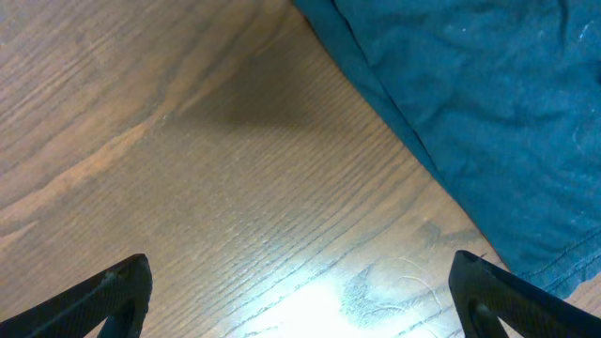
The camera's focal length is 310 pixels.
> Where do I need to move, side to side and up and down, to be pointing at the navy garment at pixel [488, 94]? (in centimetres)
right by 14.3cm, then up by 2.7cm
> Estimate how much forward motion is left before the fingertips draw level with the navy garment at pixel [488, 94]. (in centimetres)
16.0cm
